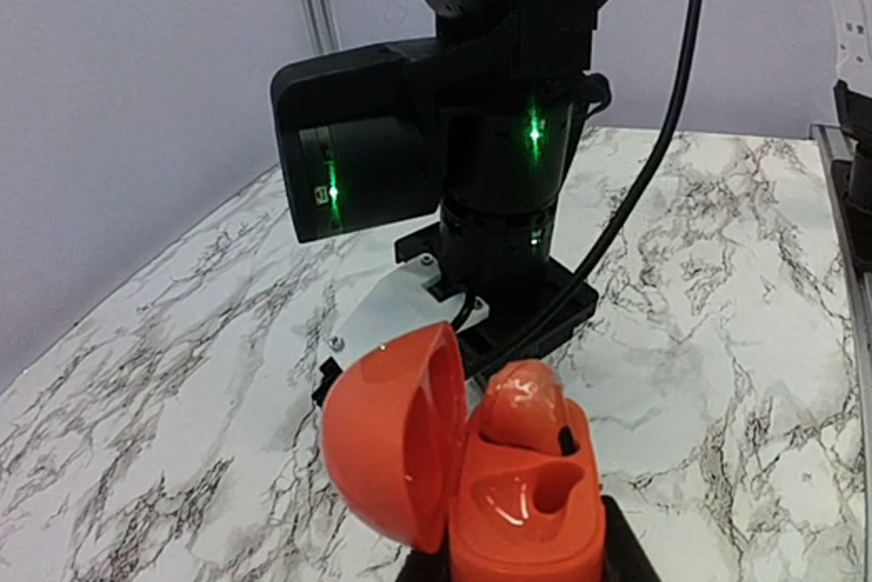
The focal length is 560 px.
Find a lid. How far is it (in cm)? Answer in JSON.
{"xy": [395, 409], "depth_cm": 6.4}
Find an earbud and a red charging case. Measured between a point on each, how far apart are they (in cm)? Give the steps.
Earbud: pixel (524, 409), depth ≈ 8.2 cm
Red charging case: pixel (414, 467), depth ≈ 6.2 cm
Difference in the image plane ≈ 1.3 cm
Depth difference = 8.2 − 6.2 = 2.0 cm
Total distance = √(difference in the image plane² + depth difference²) = √(1.3² + 2.0²) = 2.4 cm
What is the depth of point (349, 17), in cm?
82.5
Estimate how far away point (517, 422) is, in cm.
8.1
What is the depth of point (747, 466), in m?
0.279
